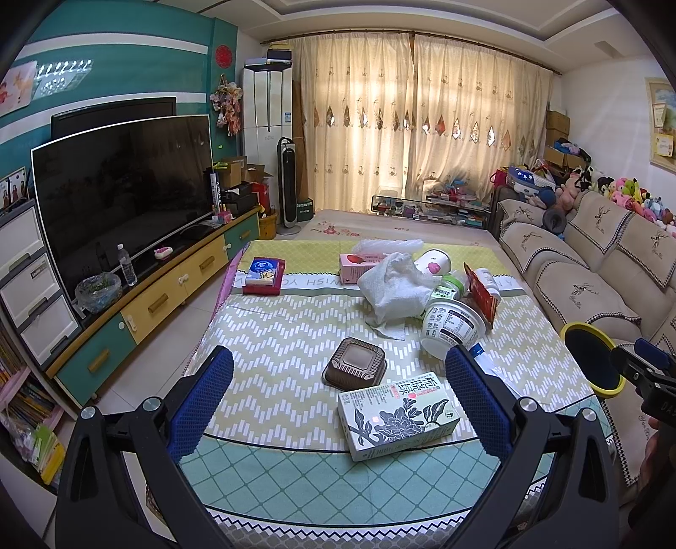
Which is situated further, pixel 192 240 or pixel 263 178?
pixel 263 178

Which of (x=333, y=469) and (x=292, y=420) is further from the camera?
(x=292, y=420)

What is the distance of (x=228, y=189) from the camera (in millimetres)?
1953

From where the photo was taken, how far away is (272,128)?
2252 millimetres

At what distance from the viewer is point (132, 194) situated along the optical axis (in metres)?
1.183

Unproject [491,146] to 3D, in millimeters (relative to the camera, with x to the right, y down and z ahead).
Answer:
(1718, -1477, 2200)

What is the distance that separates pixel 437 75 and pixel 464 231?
174.1 cm

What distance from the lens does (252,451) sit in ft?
0.734

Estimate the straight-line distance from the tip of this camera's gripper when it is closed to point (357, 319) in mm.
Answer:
282

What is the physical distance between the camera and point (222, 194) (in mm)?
1949

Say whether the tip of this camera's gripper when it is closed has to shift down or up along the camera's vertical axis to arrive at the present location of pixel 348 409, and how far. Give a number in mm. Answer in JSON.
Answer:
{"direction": "down", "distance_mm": 101}

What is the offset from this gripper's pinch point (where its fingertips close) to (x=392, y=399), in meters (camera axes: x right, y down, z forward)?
(0.061, 0.095, 0.124)

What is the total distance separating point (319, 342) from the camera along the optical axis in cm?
36.8

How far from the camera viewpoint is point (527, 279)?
1419 millimetres

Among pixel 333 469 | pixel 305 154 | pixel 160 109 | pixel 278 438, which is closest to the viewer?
pixel 333 469

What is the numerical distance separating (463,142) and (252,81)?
7.597 ft

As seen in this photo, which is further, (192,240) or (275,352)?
(192,240)

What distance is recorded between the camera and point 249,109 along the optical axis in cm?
207.0

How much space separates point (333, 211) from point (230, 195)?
1.179 meters

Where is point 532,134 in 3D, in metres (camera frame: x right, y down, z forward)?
(2.210, -1.638, 1.918)

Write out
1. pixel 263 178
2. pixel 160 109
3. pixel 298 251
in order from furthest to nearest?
pixel 263 178
pixel 160 109
pixel 298 251

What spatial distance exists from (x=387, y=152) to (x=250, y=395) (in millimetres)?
2909

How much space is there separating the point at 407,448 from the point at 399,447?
0.013m

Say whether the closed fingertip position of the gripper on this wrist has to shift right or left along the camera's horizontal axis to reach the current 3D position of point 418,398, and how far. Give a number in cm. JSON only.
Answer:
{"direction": "right", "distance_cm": 9.0}

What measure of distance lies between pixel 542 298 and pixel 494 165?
6.141 feet

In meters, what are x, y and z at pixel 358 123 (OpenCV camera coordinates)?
(0.243, -1.738, 2.482)

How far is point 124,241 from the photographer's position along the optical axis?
1195 millimetres
